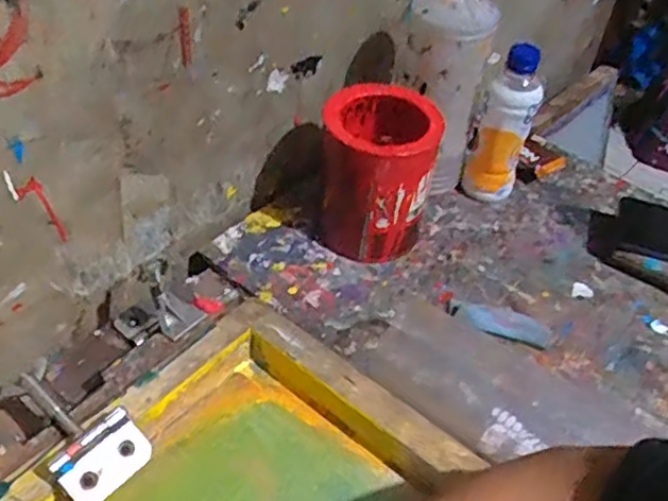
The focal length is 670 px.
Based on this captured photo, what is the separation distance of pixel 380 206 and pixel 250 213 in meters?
0.165

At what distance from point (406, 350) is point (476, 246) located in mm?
170

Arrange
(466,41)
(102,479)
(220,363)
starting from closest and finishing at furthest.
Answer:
(102,479)
(220,363)
(466,41)

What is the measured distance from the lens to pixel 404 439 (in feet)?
1.622

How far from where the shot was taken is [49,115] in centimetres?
47.6

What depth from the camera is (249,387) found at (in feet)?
1.828

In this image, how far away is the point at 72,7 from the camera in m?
0.446

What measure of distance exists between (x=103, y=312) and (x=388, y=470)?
309 mm

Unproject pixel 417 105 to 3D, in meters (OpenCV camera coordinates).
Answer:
(0.079, -0.137, 0.629)

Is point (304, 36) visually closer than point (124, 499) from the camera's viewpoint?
No

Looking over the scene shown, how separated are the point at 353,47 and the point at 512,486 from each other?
47.9 centimetres

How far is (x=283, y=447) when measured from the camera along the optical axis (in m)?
0.523

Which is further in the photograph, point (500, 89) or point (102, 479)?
point (500, 89)

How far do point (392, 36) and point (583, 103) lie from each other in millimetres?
591

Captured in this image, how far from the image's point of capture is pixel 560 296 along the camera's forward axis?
0.653 m

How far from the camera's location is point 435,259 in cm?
67.9

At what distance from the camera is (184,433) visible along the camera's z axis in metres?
0.524

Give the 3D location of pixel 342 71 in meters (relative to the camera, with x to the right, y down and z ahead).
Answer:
(0.009, -0.188, 0.702)

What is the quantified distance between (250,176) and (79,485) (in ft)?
1.135

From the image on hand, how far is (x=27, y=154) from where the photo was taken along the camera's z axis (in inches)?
18.88

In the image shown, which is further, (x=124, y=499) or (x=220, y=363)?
(x=220, y=363)

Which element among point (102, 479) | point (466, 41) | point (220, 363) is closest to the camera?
point (102, 479)

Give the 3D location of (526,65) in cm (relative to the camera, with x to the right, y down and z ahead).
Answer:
(18.4, -17.7, 63.8)
